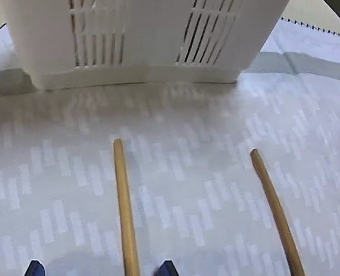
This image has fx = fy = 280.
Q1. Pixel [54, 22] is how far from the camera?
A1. 111 millimetres

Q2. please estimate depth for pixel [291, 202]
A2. 156 millimetres

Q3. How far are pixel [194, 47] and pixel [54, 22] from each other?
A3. 72 millimetres

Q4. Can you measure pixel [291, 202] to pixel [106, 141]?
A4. 112 millimetres

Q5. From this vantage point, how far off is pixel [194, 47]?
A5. 148 millimetres

